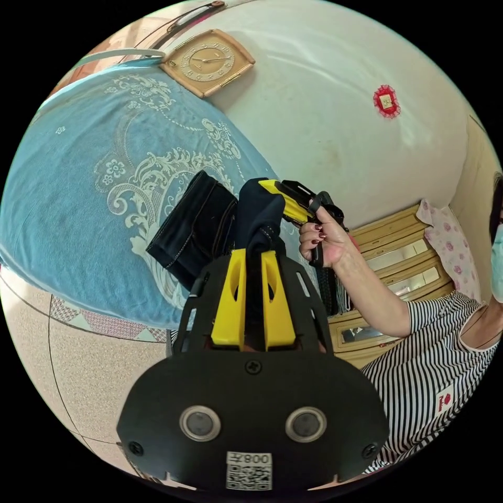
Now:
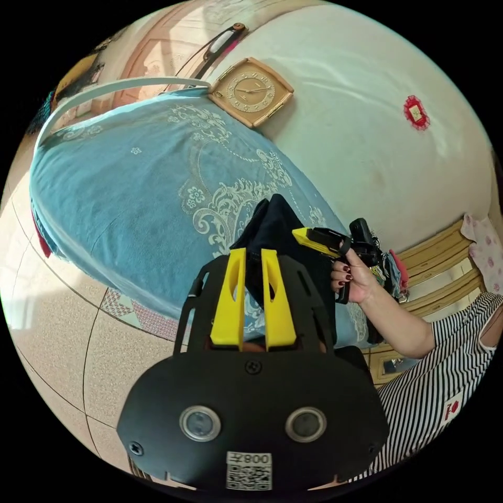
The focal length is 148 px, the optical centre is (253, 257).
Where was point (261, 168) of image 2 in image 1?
[204, 138]
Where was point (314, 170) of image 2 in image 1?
[267, 145]
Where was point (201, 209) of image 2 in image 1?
[119, 185]
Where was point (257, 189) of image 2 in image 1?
[195, 160]
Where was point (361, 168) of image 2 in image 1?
[317, 146]
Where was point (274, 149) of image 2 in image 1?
[224, 119]
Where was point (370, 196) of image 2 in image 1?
[324, 174]
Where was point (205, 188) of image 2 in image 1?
[127, 160]
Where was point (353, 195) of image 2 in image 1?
[306, 172]
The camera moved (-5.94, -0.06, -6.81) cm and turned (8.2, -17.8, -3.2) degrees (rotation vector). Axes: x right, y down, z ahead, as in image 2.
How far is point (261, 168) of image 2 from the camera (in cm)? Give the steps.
Same point in image 1: (204, 138)
Lens distortion: too large to triangulate
Depth ≈ 73.2 cm
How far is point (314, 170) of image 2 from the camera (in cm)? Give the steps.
Same point in image 1: (267, 145)
Lens distortion: too large to triangulate
Depth ≈ 124.1 cm
